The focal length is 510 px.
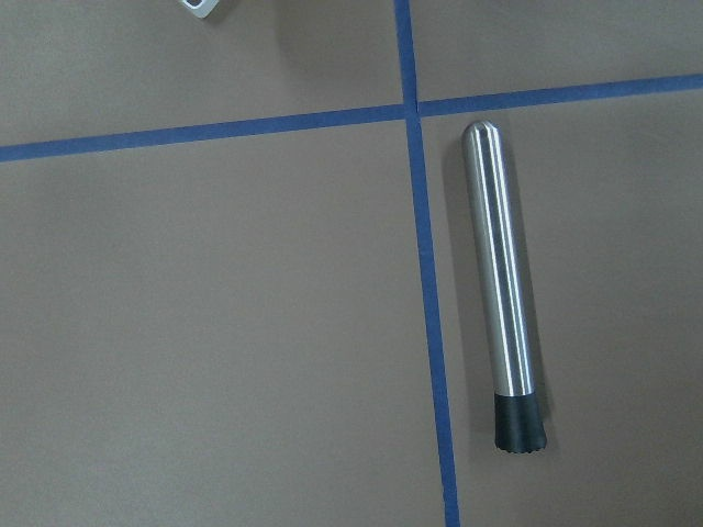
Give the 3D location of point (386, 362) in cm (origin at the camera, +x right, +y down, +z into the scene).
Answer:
(2.3, 6.4, 34.1)

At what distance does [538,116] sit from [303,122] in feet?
0.503

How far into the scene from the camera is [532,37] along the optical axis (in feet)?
1.086

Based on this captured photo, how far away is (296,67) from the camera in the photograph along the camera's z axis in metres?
0.330

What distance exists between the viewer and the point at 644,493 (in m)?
0.347

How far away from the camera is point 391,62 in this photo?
331 mm

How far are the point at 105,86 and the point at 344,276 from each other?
198 millimetres

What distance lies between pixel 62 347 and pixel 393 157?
253mm

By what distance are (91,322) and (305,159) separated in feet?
0.583

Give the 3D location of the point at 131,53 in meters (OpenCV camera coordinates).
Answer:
(-0.143, -0.138, 0.329)

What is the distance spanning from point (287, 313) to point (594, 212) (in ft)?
0.702

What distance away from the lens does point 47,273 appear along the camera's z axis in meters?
0.336

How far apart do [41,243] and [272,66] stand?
191 millimetres

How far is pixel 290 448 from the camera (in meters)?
0.343

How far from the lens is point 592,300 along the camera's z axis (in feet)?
1.115

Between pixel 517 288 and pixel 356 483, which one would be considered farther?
pixel 356 483

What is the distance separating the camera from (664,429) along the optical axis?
34.5 cm

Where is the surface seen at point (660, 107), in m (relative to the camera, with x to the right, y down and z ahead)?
(0.202, -0.105, 0.334)

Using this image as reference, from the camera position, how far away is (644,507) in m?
0.347
